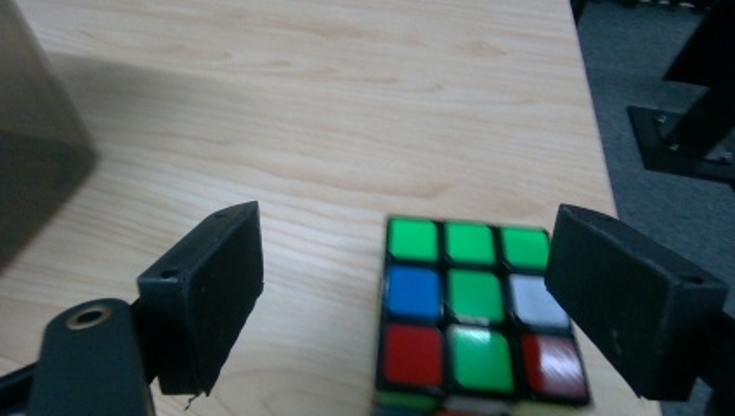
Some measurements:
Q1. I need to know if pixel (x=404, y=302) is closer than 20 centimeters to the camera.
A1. Yes.

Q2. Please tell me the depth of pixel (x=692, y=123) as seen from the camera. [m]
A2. 1.093

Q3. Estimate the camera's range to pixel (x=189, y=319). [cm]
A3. 6.1

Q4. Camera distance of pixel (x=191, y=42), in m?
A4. 0.309

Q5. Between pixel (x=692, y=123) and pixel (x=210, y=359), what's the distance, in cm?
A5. 144.4

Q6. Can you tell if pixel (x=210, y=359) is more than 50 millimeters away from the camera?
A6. Yes.

